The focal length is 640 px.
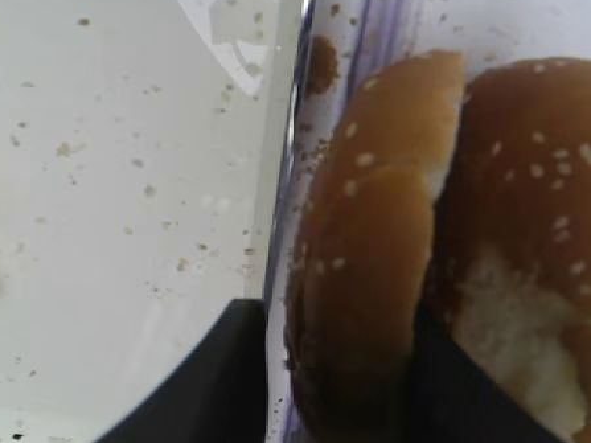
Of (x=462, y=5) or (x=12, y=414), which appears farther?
(x=12, y=414)

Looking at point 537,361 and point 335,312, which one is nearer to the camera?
point 335,312

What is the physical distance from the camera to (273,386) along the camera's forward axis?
0.241 metres

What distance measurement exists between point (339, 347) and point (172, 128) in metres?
0.110

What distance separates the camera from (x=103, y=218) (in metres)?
0.209

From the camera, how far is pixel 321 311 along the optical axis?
0.327ft

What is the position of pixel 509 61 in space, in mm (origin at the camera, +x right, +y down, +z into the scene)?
(58, -44, 171)

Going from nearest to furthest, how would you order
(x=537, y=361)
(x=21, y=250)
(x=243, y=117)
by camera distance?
1. (x=537, y=361)
2. (x=243, y=117)
3. (x=21, y=250)

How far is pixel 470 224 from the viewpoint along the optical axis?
0.129 meters

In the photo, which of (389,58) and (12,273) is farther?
(12,273)

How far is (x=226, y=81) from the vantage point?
0.181 m

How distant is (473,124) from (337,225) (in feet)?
0.168

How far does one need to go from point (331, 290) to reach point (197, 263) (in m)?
0.122

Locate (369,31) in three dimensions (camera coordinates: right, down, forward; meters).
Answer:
(0.020, -0.052, 0.172)

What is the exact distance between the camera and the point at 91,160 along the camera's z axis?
0.199m

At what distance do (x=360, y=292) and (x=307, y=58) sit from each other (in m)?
0.097

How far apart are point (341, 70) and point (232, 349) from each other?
103 millimetres

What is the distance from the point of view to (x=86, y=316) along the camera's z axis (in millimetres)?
230

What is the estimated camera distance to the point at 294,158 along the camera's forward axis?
19.2cm

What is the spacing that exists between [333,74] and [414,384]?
0.345 ft

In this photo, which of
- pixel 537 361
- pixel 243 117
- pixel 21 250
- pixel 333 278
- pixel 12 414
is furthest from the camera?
pixel 12 414

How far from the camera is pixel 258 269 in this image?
0.698 feet

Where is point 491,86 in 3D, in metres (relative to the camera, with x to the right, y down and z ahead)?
(0.042, -0.029, 0.135)
